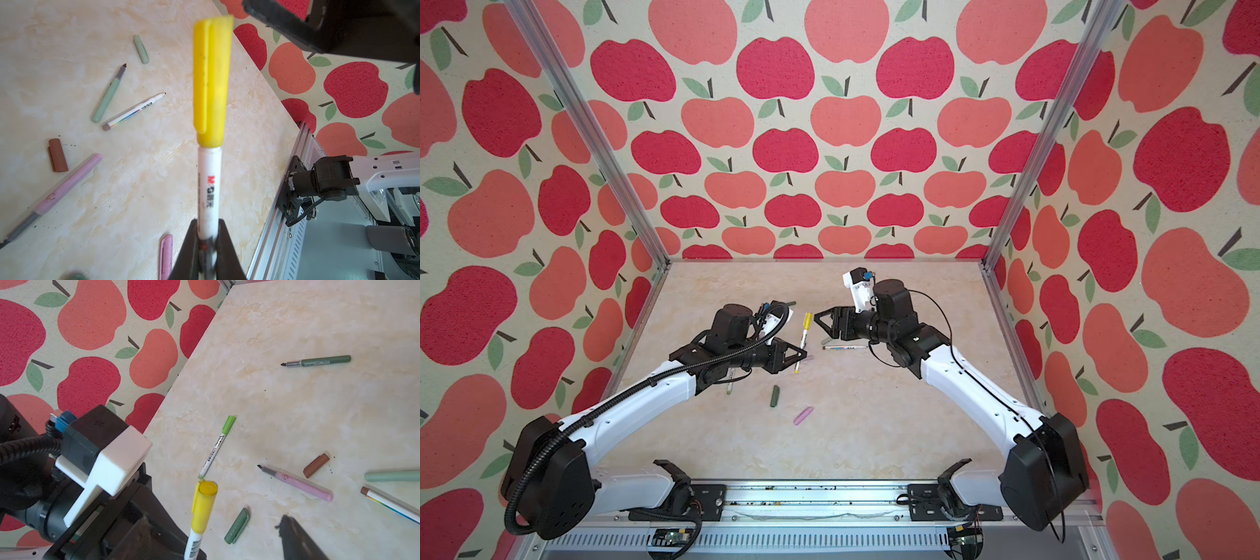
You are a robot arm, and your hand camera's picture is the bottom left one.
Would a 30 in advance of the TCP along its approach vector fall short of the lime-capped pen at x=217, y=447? No
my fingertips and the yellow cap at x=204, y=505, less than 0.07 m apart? Yes
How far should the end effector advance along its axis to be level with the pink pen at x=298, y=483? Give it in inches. Still 7.0 in.
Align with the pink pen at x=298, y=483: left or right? Confirmed: right.
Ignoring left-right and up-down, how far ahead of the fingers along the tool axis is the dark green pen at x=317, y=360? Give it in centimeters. Roughly 31.8 cm.
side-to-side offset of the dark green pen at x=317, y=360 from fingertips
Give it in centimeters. About 18.8 cm to the right.
